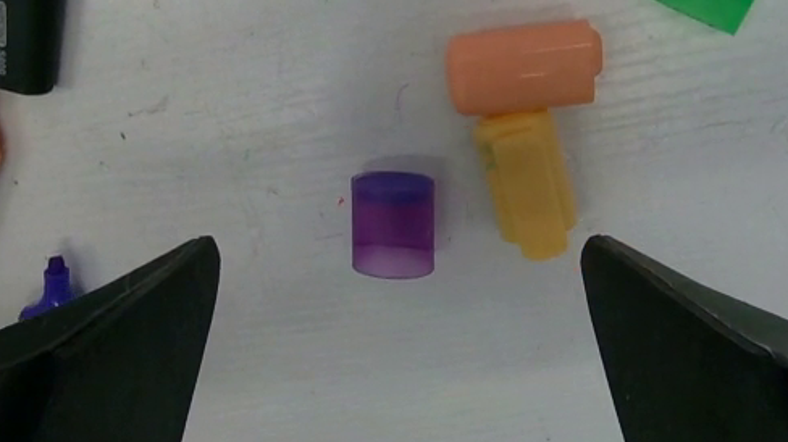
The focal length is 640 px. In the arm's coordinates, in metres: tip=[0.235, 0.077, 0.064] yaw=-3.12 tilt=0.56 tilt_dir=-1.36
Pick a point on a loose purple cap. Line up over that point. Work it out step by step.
Loose purple cap: at (396, 223)
Spot straight below the gripper: (421, 150)
Error right in the picture ≈ -0.006 m
Error up in the picture ≈ -0.020 m
Picture right, in the arm's axes = (cos(yaw), sin(yaw)) = (cos(-3.12), sin(-3.12)) = (-1.000, -0.022)
Picture up, in the arm's axes = (-sin(yaw), cos(yaw)) = (0.022, -1.000)
Move = error right × picture right + error up × picture up = -0.006 × (-1.000, -0.022) + (-0.020) × (0.022, -1.000) = (0.006, 0.020) m
Goal = tip + move = (0.235, 0.077) + (0.006, 0.020) = (0.241, 0.097) m
Length of the move = √(0.006² + 0.020²) = 0.021 m
Lined up before the move (within 0.02 m)? 0.021 ≥ 0.02, so no
